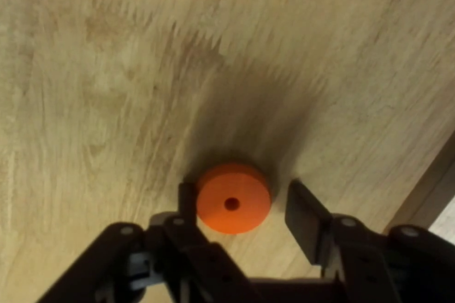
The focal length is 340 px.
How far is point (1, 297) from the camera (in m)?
0.21
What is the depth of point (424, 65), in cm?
13.8
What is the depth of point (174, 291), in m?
0.12
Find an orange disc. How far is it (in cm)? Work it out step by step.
Pixel: (233, 189)
Edges: (233, 163), (233, 233)
Size in the image = 233 - 163 = 70 px
True size ≈ 3.4 cm
Depth = focal length * true size / size in the image = 340 * 3.4 / 70 = 16.5 cm
